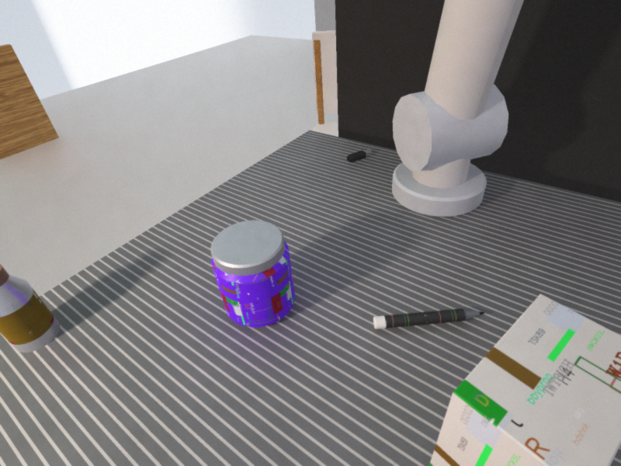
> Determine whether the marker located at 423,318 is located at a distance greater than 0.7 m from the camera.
No
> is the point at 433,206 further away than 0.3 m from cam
Yes
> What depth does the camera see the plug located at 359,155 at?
0.720 m
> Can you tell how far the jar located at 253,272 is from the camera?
0.375 m
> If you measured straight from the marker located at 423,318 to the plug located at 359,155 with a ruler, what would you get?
0.397 m
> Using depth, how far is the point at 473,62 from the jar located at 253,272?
0.354 m
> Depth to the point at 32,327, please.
0.411 m
